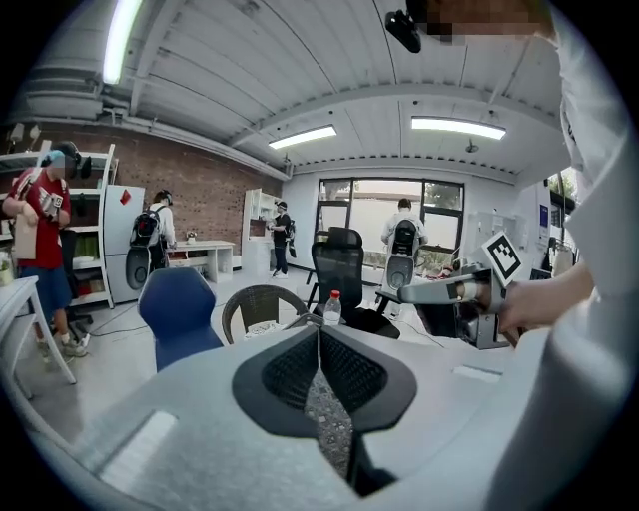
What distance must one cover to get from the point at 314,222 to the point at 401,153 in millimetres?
2715

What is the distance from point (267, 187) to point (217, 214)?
1.640 meters

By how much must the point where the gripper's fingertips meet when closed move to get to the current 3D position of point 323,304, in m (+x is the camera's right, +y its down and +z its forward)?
(0.024, 0.290, 0.817)

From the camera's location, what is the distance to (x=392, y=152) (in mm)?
2643

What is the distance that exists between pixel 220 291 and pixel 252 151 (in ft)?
10.611

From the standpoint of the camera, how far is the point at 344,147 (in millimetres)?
2785

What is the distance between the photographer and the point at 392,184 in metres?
3.253

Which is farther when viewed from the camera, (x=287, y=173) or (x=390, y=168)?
(x=287, y=173)

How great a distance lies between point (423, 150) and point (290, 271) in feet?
13.667

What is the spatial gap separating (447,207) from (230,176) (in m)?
4.930

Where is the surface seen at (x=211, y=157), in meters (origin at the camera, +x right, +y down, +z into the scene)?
(-2.173, -1.903, 2.341)

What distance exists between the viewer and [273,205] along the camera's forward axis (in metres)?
3.868

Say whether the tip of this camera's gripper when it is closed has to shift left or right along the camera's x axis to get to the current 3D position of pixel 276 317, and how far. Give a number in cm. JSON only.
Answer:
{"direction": "left", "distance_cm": 32.8}

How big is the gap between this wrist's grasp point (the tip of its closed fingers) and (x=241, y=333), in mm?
1081

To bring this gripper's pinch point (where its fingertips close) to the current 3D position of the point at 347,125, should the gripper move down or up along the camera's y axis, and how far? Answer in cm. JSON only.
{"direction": "up", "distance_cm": 216.5}

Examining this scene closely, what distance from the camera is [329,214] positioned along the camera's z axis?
4057mm

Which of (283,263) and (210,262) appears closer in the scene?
(210,262)

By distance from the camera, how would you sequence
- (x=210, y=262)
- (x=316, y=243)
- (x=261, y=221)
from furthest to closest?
(x=261, y=221) → (x=210, y=262) → (x=316, y=243)

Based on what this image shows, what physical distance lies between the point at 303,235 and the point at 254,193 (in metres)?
1.732

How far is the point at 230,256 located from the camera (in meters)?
2.673

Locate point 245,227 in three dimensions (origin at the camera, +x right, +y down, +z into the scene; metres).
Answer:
(-1.743, -0.574, 3.307)

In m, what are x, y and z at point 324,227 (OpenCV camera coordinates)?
(0.166, -0.682, 4.156)

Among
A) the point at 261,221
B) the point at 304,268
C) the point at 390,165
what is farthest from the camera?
the point at 304,268

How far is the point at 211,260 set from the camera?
2.485 metres

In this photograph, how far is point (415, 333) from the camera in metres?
1.737

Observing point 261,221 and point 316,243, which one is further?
point 261,221

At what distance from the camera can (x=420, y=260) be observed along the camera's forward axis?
309.8 centimetres
